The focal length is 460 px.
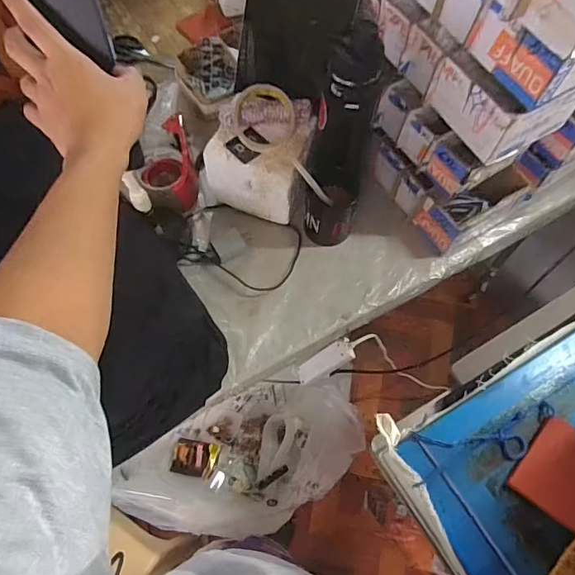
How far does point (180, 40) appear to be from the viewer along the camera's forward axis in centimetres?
107.7

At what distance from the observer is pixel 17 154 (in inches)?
34.33

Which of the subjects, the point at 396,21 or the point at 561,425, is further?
the point at 396,21

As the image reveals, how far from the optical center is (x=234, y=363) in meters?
0.69

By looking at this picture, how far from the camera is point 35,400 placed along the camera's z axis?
25.5 centimetres

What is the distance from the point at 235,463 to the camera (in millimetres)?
1007

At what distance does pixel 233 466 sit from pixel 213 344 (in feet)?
1.58

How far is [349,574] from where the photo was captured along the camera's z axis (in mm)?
1207

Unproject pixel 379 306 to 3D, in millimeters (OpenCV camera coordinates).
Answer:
(152, 35, 750)

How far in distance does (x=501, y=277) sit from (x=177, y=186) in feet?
3.38

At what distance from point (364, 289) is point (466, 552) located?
1.408 ft

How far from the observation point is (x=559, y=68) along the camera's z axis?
1.793ft

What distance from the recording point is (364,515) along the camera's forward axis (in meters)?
1.27

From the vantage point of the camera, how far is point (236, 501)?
0.90m

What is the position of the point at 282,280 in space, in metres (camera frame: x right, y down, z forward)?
(-0.007, -0.006, 0.759)

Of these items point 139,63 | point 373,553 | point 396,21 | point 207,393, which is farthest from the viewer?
point 373,553

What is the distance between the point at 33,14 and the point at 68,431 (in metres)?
0.38

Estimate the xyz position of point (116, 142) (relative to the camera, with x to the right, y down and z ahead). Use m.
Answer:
(-0.156, -0.128, 0.451)

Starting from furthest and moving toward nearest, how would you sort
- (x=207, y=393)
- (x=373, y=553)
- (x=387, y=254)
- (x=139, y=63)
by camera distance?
(x=373, y=553), (x=139, y=63), (x=387, y=254), (x=207, y=393)

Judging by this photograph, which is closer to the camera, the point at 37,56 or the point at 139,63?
the point at 37,56

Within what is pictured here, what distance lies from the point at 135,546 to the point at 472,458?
699mm

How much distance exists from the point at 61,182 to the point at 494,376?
46.7cm

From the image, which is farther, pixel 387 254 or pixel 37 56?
pixel 387 254
